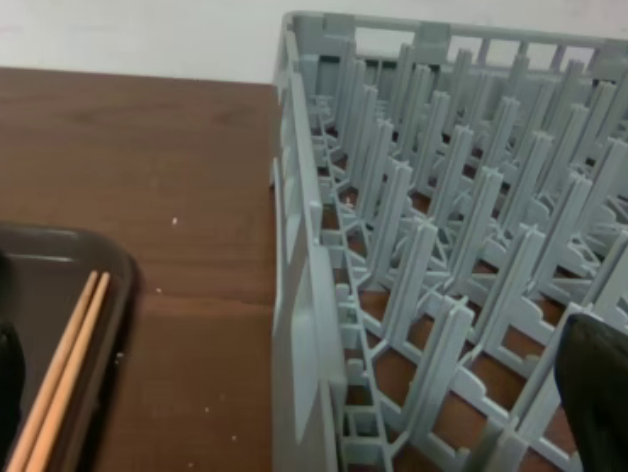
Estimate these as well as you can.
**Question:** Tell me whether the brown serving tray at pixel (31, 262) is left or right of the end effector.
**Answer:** left

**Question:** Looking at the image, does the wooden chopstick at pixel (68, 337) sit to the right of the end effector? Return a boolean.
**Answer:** false

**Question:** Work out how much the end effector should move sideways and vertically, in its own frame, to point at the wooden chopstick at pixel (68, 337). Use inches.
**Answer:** 4.3 in left, then 5.1 in down

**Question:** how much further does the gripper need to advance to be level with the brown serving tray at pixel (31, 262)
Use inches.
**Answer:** 8.4 in

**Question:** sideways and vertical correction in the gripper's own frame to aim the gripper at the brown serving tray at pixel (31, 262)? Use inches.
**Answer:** 6.1 in left, then 5.0 in down

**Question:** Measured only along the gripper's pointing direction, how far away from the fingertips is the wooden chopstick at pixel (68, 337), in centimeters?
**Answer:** 15.1 cm

